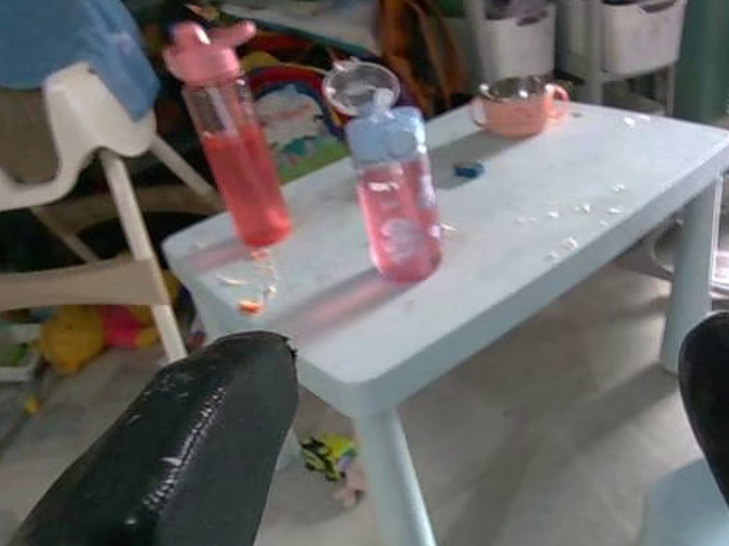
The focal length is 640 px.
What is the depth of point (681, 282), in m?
1.053
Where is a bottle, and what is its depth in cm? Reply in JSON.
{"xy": [198, 58], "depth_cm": 72.0}
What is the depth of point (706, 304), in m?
1.069
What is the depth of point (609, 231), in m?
0.758
